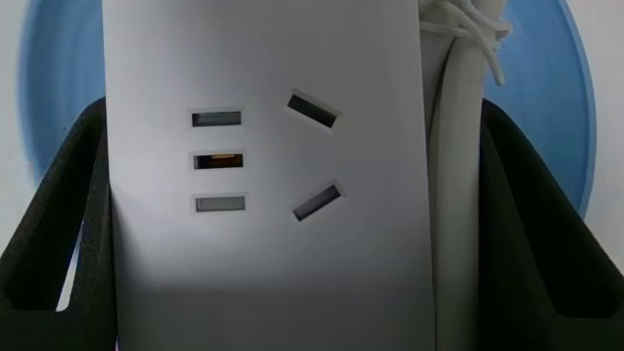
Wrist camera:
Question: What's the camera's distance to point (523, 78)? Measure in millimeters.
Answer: Depth: 265 millimeters.

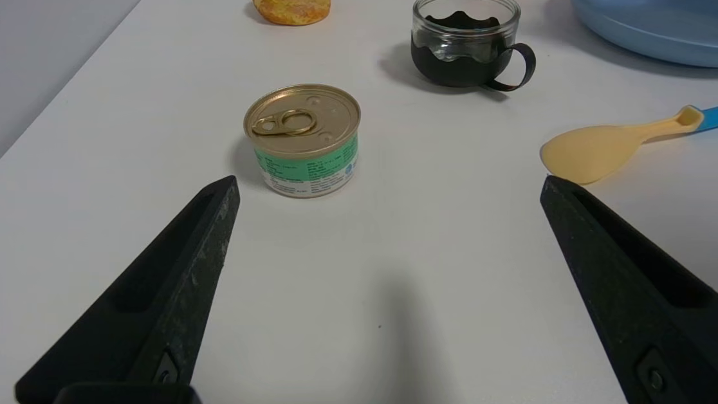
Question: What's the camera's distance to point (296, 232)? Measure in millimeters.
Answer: Depth: 219 millimeters.

